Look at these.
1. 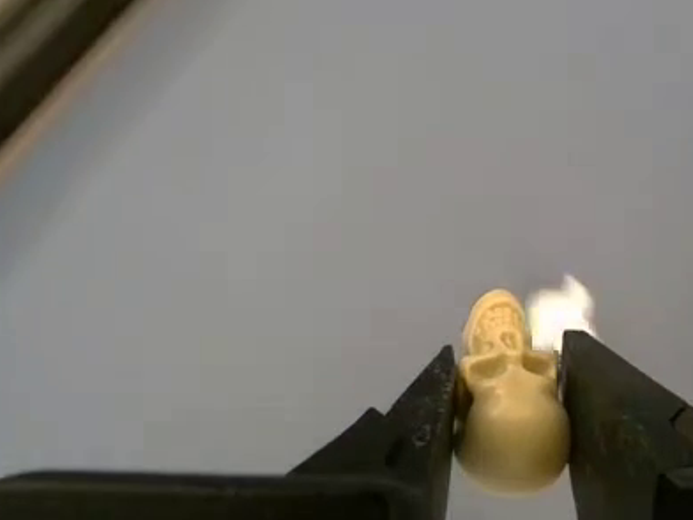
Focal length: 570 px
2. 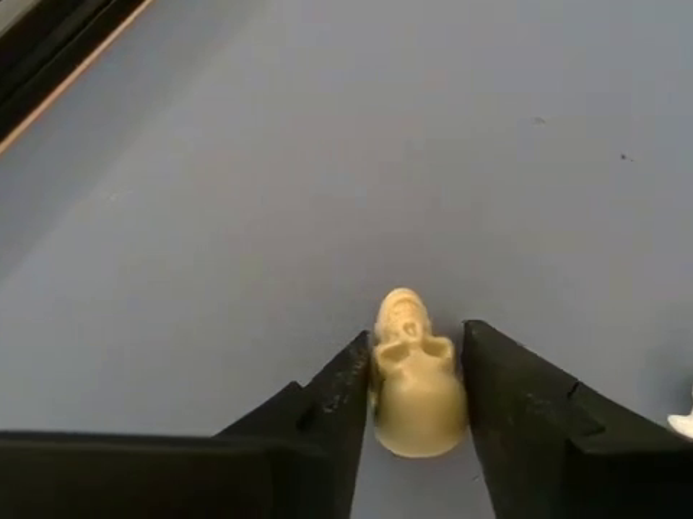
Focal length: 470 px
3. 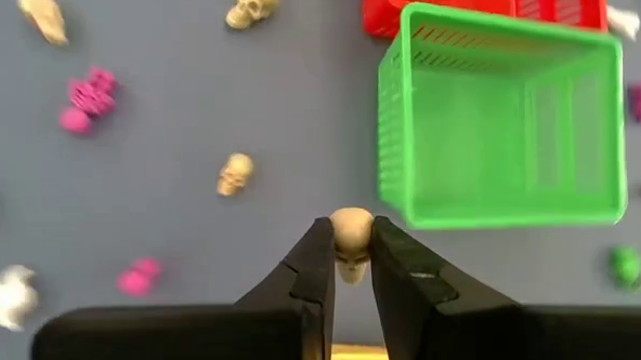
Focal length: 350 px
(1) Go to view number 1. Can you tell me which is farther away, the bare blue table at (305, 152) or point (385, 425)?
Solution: The bare blue table at (305, 152) is deeper.
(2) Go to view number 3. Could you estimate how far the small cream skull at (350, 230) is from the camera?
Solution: Roughly 10.3 cm.
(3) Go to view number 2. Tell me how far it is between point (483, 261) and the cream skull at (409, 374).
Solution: I get 3.8 cm.
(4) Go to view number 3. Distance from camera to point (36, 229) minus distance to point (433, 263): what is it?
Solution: Point (36, 229) is 9.5 cm farther back.
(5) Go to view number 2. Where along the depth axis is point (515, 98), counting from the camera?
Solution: Approximately 11.8 cm.
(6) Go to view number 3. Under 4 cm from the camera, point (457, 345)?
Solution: no
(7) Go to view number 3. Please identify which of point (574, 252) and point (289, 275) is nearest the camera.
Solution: Point (289, 275) is closest.
